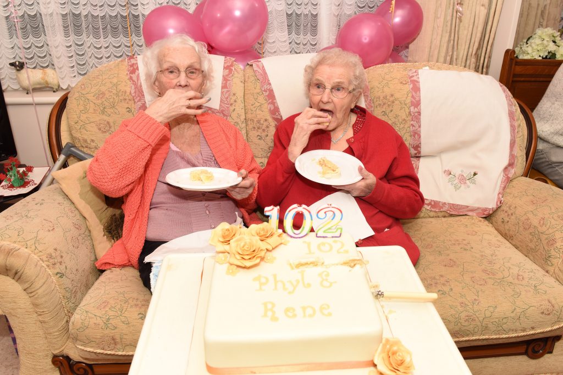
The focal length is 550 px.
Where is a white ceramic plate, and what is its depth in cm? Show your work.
Location: (199, 185)
Edges: (166, 179), (242, 179)
Size in the image = 242 − 166 = 76 px
Actual size ≈ 22.3 cm
Depth = focal length × actual size ÷ size in the image = 550 × 22.3 ÷ 76 = 161.4 cm
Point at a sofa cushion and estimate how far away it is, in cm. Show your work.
Location: (119, 102)
Edges: (65, 111), (242, 91)
Size in the image = √((242 − 65)² + (111 − 91)²) = 178 px
Actual size ≈ 62.2 cm
Depth = focal length × actual size ÷ size in the image = 550 × 62.2 ÷ 178 = 192.2 cm
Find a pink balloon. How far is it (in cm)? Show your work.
Location: (171, 24)
Edges: (142, 24), (201, 25)
Size in the image = √((201 − 142)² + (25 − 24)²) = 59 px
Actual size ≈ 22.7 cm
Depth = focal length × actual size ÷ size in the image = 550 × 22.7 ÷ 59 = 211.6 cm
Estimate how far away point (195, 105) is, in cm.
171.5
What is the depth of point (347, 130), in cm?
188.0
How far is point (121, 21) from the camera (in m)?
2.580
